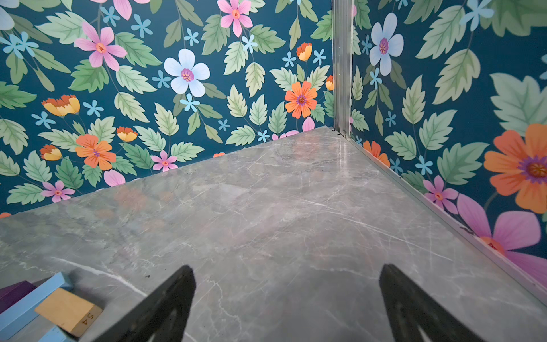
Tell me the sideways offset of the tan block relative to the end effector.
Answer: Something like 235 mm left.
Can you tell how far the tan block is from the camera?
Answer: It's roughly 213 mm from the lens.
How far do you have to raise or lower the gripper, in its own frame, to point straight at the tan block?
Answer: Estimate: 142 mm down.
